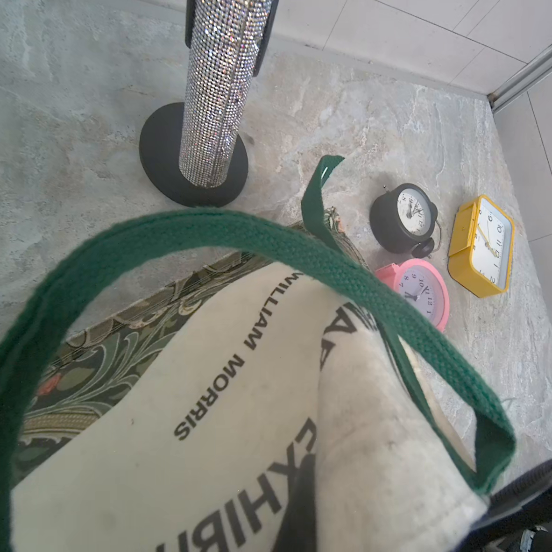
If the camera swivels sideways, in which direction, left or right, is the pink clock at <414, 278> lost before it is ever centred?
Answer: left
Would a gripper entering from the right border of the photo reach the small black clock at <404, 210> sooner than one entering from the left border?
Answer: yes
